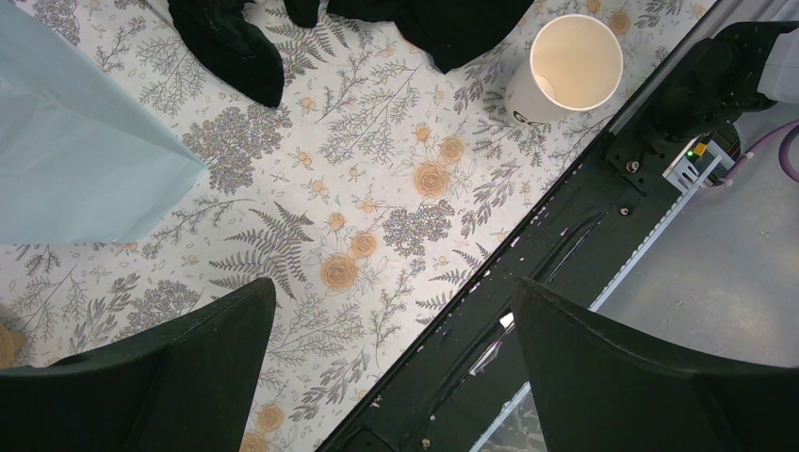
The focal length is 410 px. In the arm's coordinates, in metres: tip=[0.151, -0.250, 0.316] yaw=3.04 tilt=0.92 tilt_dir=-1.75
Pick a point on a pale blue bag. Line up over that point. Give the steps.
Pale blue bag: pixel (98, 169)
Going straight down, the gripper lands at: (370, 258)
Error right in the picture ≈ -0.202 m
Error up in the picture ≈ 0.068 m
Picture right, in the arm's axes = (cos(yaw), sin(yaw)) = (cos(3.04), sin(3.04)) = (-0.995, 0.101)
Picture up, in the arm's axes = (-sin(yaw), cos(yaw)) = (-0.101, -0.995)
Move = error right × picture right + error up × picture up = -0.202 × (-0.995, 0.101) + 0.068 × (-0.101, -0.995) = (0.194, -0.088) m
Goal = tip + move = (0.151, -0.250) + (0.194, -0.088) = (0.345, -0.338) m
Distance to move = √(0.194² + (-0.088)²) = 0.213 m
Lined up before the move (within 0.02 m)? 0.213 ≥ 0.02, so no
